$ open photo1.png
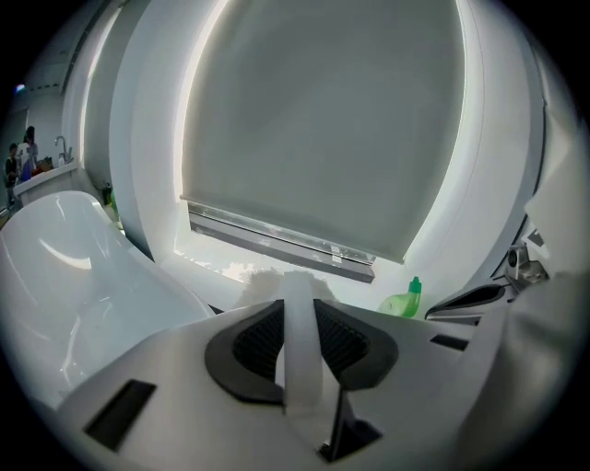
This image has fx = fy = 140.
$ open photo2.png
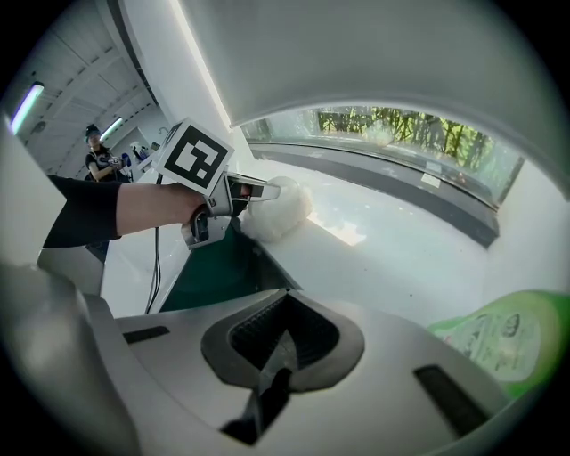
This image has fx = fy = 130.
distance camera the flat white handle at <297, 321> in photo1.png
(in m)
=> It's 0.098 m away.
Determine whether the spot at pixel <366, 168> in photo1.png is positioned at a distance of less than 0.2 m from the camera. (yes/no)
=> no
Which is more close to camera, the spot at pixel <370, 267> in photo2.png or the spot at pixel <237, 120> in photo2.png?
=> That's the spot at pixel <370, 267> in photo2.png.
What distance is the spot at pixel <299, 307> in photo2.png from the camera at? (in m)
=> Around 0.086 m.
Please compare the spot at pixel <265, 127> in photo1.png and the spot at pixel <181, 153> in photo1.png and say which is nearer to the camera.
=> Pretty sure it's the spot at pixel <265, 127> in photo1.png.
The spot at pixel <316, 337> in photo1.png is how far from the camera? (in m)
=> About 0.091 m from the camera.
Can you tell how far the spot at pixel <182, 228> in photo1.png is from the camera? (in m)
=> 0.455 m or so.
